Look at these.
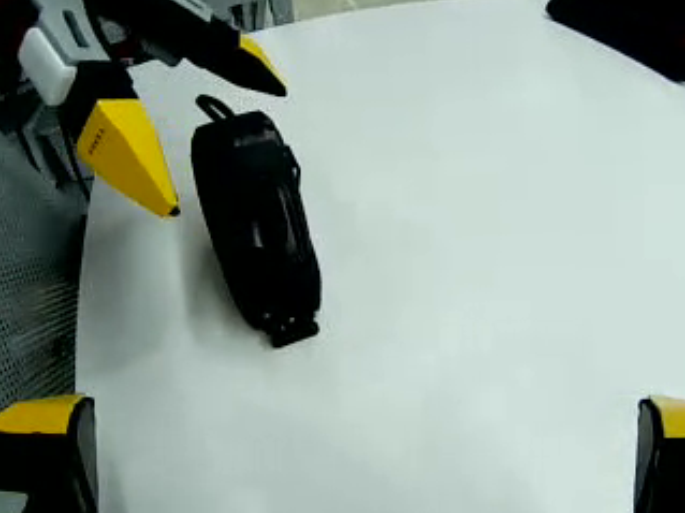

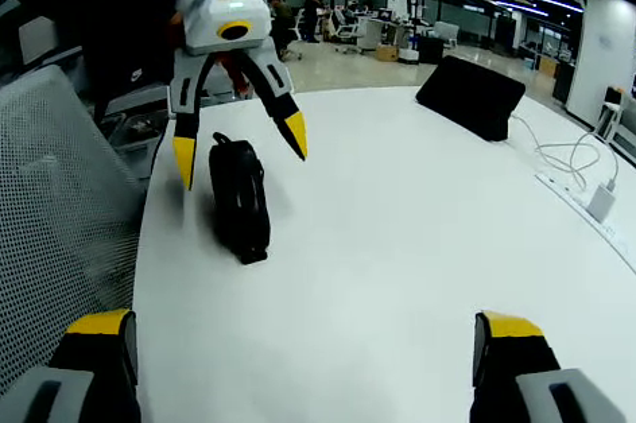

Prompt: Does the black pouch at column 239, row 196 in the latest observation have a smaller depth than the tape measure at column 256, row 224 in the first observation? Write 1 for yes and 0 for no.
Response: 0

